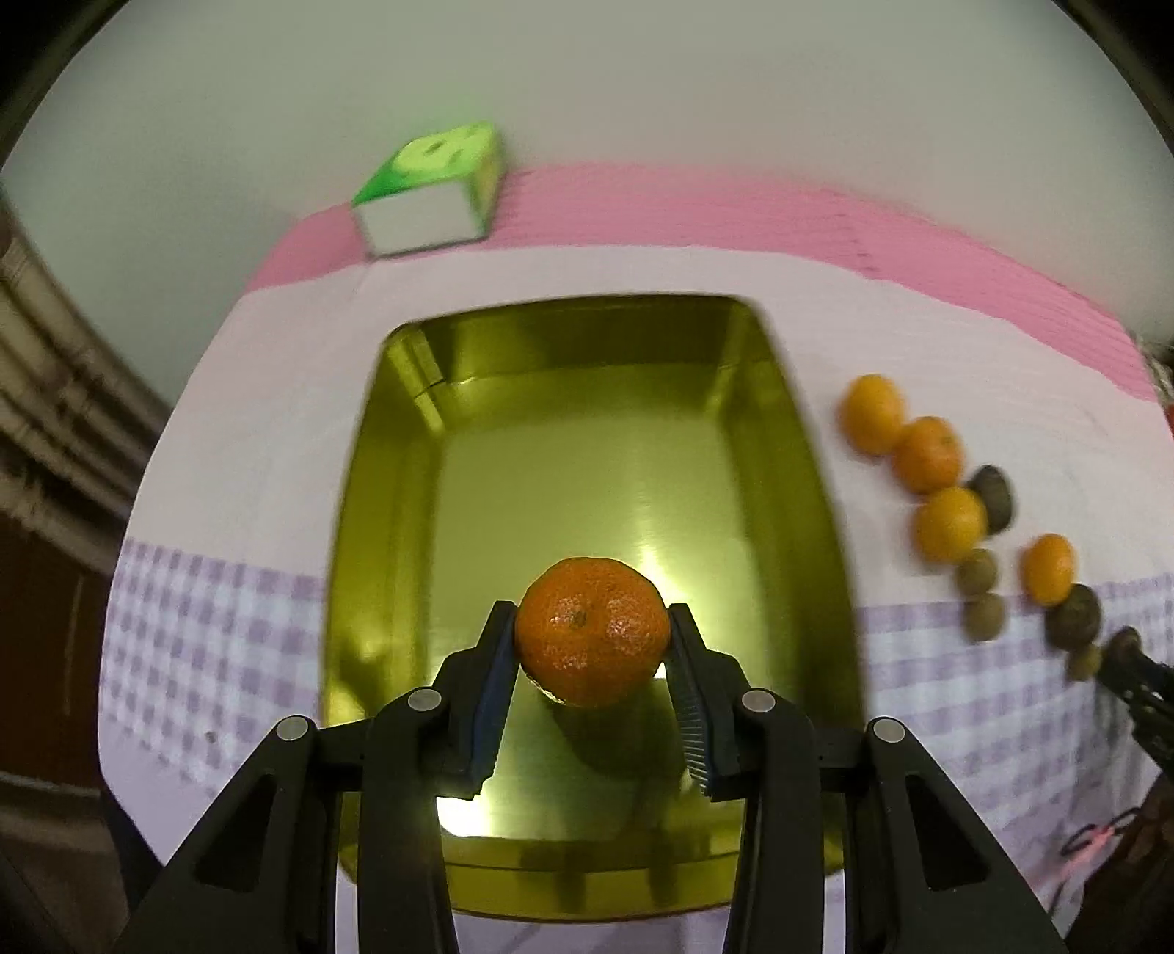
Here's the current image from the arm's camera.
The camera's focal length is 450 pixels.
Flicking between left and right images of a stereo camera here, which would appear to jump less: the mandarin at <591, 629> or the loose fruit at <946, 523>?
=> the loose fruit
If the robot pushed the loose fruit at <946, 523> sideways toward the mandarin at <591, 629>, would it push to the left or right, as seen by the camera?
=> left
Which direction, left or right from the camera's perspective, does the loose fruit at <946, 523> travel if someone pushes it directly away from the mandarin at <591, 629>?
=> right
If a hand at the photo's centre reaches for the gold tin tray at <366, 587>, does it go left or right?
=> left
